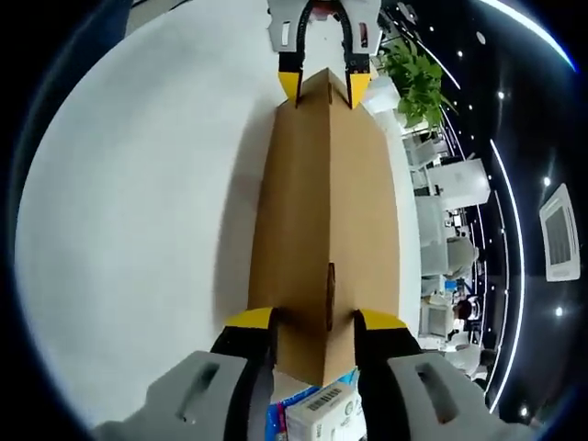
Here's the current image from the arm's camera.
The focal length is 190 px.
Q1. Is the camera closer to the spot at 469,243 than to the white tabletop seen at 139,230? Answer yes or no.
A1. No

Q2. The spot at 231,109 is how far from the camera?
A2. The depth is 0.182 m.

Q3. What's the straight distance from the white tabletop seen at 139,230 over to the spot at 155,241?
A3. Roughly 0.017 m.

